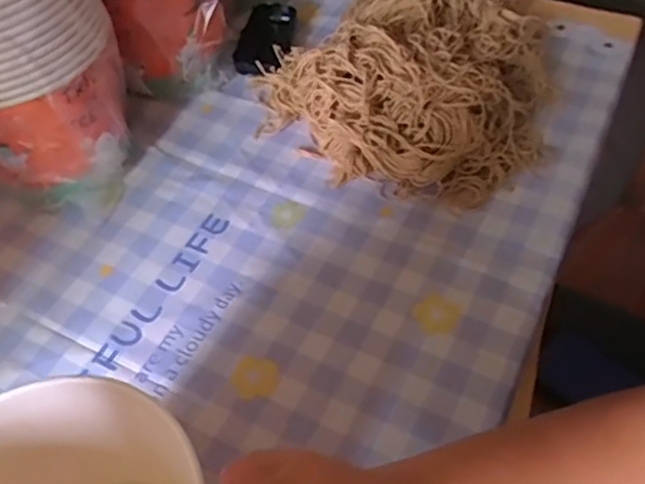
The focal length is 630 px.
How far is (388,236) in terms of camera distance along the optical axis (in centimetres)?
55.1

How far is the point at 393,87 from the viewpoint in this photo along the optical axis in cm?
58.9

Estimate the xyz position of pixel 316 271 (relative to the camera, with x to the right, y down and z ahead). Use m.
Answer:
(-0.005, 0.025, 0.531)

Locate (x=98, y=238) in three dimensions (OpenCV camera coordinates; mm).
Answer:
(-202, -3, 564)

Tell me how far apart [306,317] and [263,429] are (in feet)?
0.312

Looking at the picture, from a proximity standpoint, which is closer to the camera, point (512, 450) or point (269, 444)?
point (512, 450)

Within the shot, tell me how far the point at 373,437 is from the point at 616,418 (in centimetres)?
16.0

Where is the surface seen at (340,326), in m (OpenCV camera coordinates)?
(0.014, 0.066, 0.497)

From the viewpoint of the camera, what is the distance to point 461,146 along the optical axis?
55.7 cm

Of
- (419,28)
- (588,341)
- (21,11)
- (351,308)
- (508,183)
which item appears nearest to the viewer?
(21,11)

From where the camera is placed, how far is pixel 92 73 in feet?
1.688

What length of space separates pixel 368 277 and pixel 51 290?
0.269 meters

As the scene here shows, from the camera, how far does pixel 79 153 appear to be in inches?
21.23

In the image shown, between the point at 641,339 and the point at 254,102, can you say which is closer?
the point at 254,102

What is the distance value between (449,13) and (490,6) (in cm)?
4.2

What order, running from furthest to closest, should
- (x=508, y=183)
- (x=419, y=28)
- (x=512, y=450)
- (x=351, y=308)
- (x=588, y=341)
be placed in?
(x=588, y=341) → (x=419, y=28) → (x=508, y=183) → (x=351, y=308) → (x=512, y=450)

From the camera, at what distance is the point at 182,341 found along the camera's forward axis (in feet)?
1.634

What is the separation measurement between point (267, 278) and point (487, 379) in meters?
0.192

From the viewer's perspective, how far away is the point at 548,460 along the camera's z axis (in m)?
0.338

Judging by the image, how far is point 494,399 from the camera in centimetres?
46.1

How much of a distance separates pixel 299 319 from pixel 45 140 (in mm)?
251

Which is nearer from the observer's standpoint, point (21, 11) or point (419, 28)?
point (21, 11)

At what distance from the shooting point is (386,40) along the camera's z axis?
58.8cm
